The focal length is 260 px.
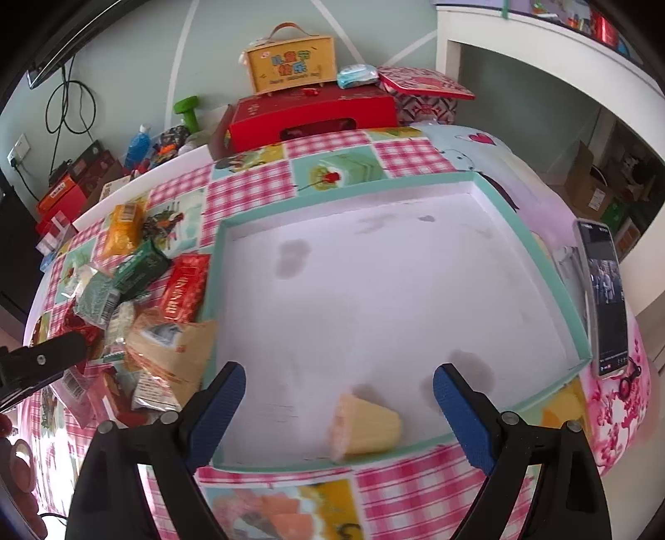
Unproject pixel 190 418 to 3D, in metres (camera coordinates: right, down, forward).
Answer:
(-0.049, 0.042, 0.068)

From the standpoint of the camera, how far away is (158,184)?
1.157 ft

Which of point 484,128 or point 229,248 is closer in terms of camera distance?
point 229,248

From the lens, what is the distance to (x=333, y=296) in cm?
21.3

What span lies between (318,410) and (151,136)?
0.834 meters

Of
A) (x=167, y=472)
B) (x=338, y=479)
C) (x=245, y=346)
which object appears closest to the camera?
(x=167, y=472)

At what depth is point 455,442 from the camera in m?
0.143

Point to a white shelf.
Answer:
[552,54]

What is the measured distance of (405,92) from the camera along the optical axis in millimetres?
379

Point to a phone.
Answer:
(607, 295)

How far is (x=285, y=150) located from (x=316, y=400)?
1.134 feet

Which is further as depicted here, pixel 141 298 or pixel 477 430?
pixel 141 298

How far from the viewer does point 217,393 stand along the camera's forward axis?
84mm

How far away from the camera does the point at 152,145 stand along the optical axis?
19.15 inches

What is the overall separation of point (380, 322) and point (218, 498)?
0.644 feet

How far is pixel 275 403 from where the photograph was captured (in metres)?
0.173

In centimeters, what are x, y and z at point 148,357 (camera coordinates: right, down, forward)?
(-12.9, 4.4, 13.6)

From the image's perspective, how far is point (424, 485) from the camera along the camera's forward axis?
0.433ft

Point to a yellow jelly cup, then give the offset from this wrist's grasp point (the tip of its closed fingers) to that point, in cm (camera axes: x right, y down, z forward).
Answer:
(366, 423), offset (1.6, 3.9, 0.4)

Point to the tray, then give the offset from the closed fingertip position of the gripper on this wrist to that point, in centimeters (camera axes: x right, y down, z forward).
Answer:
[540, 266], offset (18.7, -6.1, 5.1)

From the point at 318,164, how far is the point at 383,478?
1.161 feet
